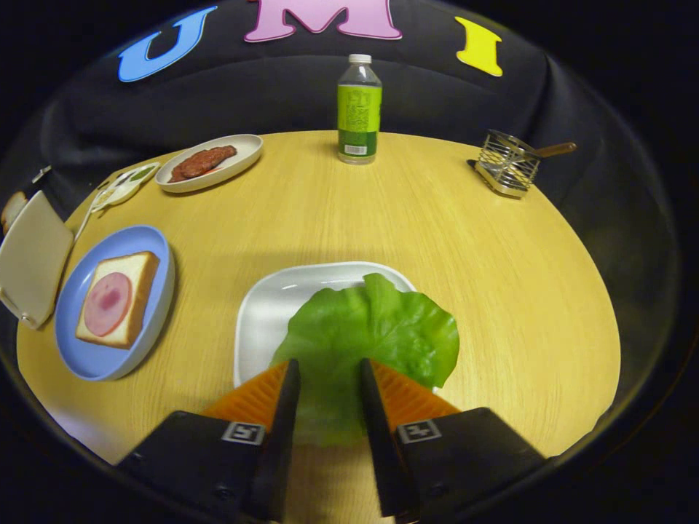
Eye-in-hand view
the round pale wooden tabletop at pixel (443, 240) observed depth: 237 mm
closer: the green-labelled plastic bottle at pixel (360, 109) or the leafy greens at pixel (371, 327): The leafy greens
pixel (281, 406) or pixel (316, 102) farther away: Pixel (316, 102)
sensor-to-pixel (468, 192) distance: 310 mm
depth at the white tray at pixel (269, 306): 177 mm
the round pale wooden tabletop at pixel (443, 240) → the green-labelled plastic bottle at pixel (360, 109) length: 222 mm
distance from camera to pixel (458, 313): 180 mm
